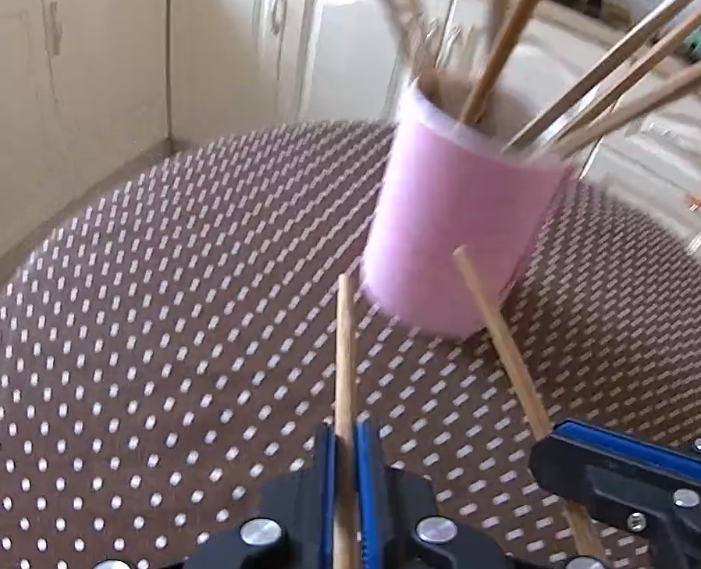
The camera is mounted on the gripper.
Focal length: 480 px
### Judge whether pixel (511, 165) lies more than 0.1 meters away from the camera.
Yes.

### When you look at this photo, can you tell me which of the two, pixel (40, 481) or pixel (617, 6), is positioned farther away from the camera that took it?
Pixel (617, 6).

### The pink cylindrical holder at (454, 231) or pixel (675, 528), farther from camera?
The pink cylindrical holder at (454, 231).

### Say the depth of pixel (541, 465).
~0.123 meters.

